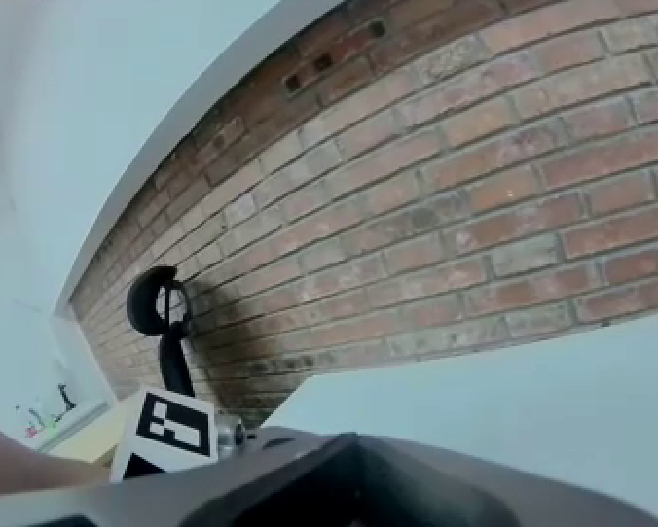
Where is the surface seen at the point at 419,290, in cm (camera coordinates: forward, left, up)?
(51.7, -16.4, -4.9)

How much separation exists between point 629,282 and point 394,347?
448 millimetres

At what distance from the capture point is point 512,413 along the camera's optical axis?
1.020 feet

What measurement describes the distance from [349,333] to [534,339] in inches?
14.59

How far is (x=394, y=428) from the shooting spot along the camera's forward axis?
1.329 feet

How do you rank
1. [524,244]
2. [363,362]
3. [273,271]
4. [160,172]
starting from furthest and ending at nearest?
1. [160,172]
2. [273,271]
3. [363,362]
4. [524,244]

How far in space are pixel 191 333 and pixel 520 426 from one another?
3.178 feet

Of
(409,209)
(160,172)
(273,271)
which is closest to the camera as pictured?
(409,209)

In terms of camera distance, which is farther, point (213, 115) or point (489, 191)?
point (213, 115)

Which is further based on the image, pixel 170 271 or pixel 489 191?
pixel 170 271

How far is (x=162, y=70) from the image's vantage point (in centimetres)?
53.7

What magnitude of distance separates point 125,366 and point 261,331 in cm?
123.1

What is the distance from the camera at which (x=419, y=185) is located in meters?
0.476

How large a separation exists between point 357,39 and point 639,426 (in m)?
0.693

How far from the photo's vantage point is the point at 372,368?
613 millimetres

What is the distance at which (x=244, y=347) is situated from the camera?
0.823m

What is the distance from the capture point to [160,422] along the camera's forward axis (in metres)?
0.174

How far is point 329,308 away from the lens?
0.632 metres

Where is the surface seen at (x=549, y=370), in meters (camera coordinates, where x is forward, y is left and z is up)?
(0.343, -0.324, -0.155)

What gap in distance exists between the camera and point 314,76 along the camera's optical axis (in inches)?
20.57

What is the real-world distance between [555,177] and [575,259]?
0.133 m

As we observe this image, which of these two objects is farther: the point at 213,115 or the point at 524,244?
the point at 213,115

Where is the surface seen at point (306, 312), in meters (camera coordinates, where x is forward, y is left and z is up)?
(0.668, 0.052, -0.110)
